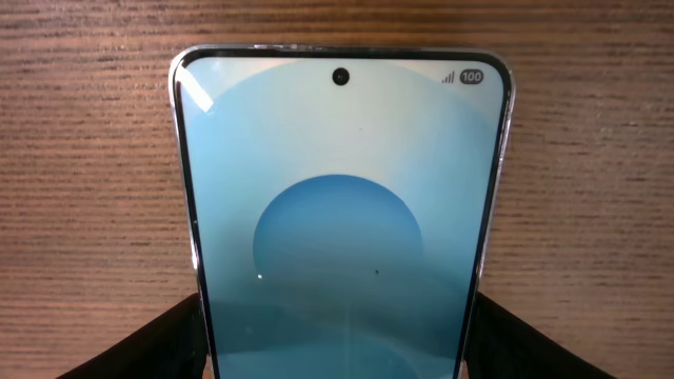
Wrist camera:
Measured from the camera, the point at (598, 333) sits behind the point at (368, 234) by 2.5 cm.
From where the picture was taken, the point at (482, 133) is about 7.2 cm away.
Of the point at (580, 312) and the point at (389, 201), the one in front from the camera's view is the point at (389, 201).
